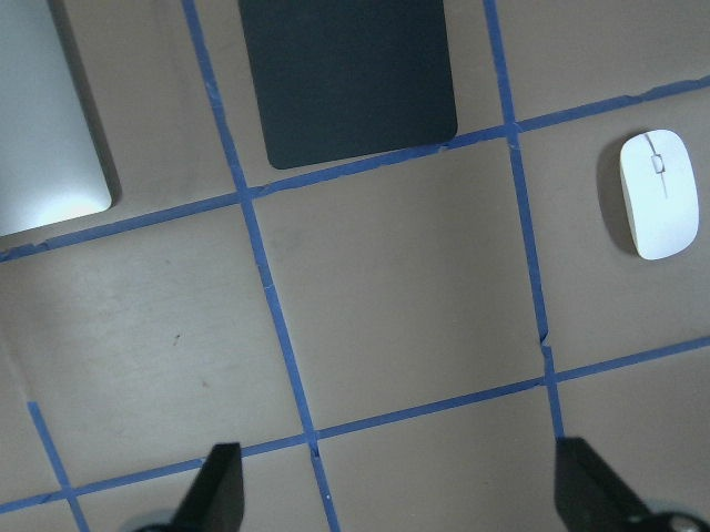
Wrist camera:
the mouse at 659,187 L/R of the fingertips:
right
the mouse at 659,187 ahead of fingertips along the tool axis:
288 millimetres
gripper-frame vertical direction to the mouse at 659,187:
up
